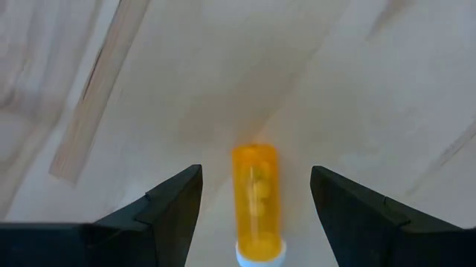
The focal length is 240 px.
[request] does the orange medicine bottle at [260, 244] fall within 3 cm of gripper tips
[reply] No
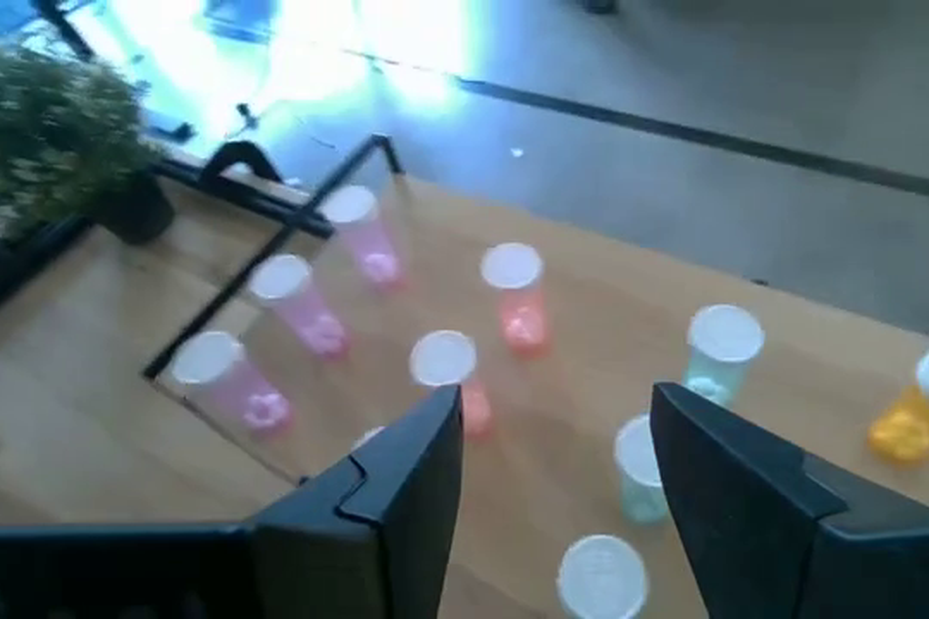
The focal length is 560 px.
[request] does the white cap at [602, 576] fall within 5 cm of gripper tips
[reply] No
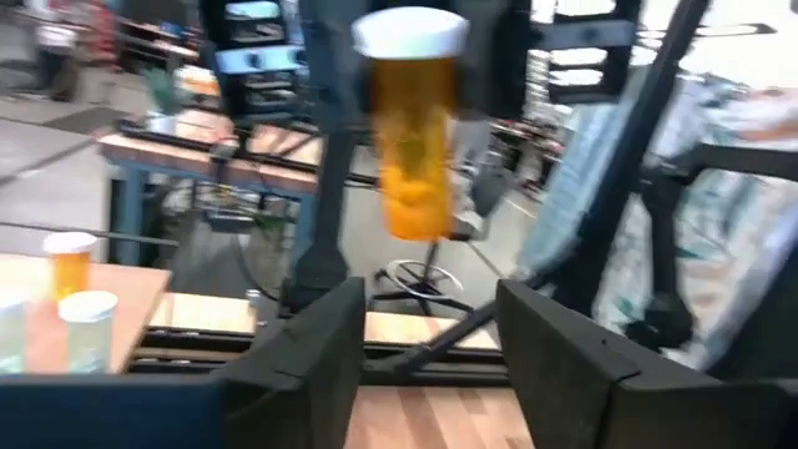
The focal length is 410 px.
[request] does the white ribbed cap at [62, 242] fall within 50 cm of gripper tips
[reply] Yes
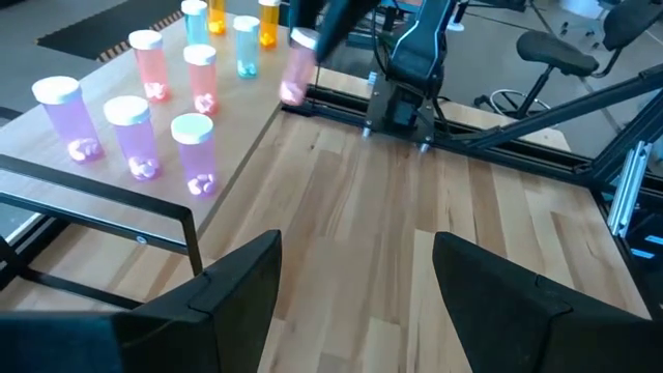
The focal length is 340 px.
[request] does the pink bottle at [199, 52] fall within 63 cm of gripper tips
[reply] Yes
